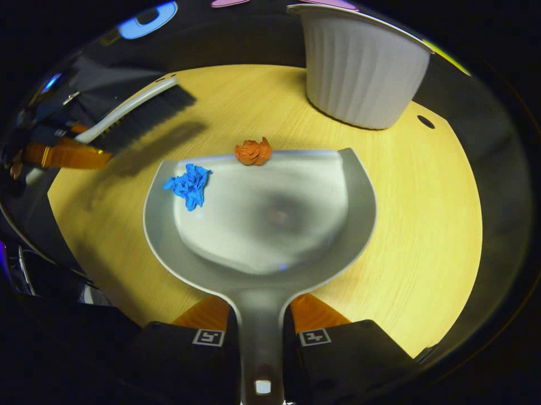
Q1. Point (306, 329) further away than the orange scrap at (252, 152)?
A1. Nope.

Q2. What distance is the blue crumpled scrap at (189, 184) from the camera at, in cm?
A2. 15.9

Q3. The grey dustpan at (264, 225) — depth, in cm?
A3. 15.4

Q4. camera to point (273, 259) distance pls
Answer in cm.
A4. 14.1

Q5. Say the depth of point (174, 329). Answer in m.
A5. 0.057

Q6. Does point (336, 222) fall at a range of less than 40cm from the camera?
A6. Yep.

